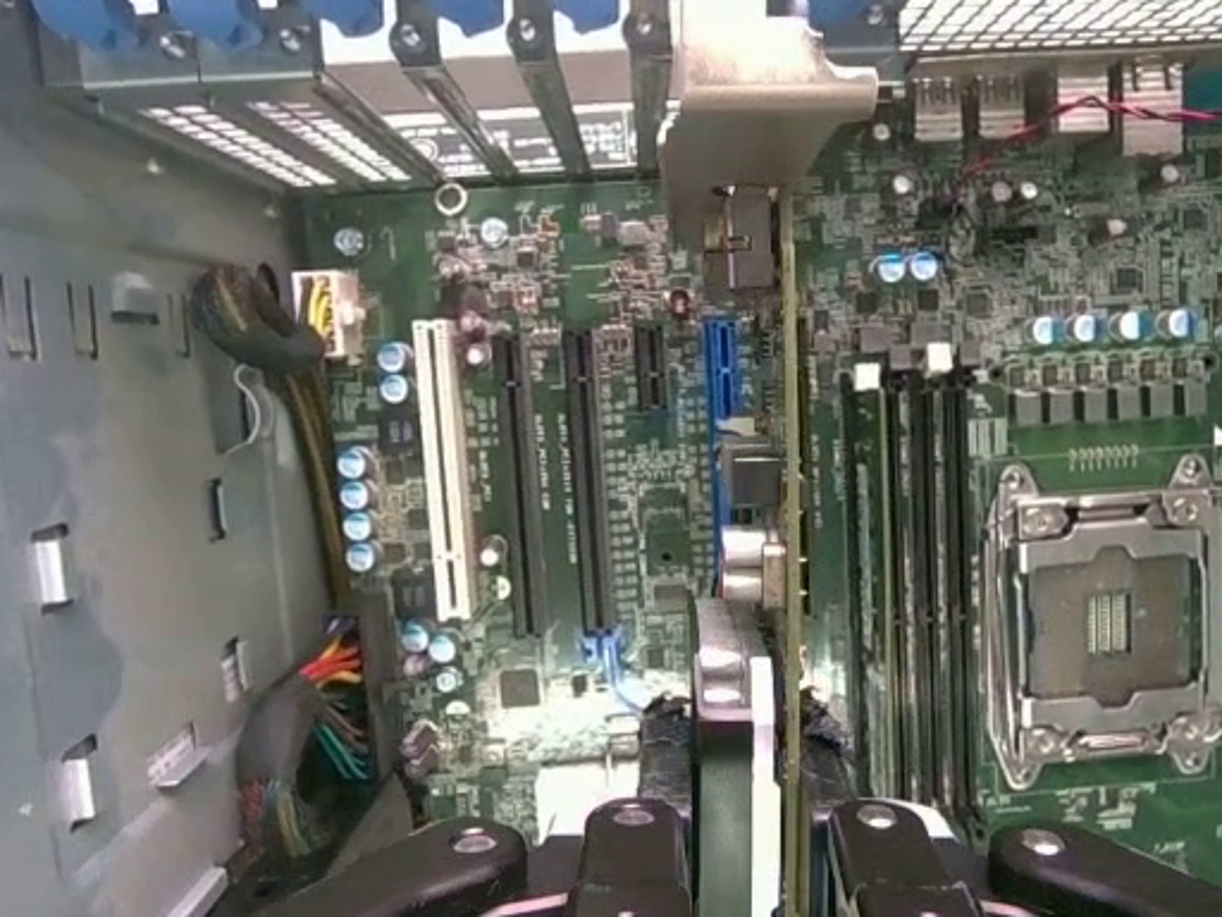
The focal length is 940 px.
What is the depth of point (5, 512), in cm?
14.9
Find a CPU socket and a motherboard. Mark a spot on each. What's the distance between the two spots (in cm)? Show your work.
CPU socket: at (1106, 581), depth ≈ 28.8 cm
Motherboard: at (1089, 359), depth ≈ 28.2 cm
Offset across the image ≈ 6.8 cm
Depth offset = 28.8 − 28.2 = 0.6 cm
Total distance = √(offset across the image² + depth offset²) = √(6.8² + 0.6²) = 6.8 cm
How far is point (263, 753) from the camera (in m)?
0.22
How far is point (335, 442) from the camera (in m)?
0.28
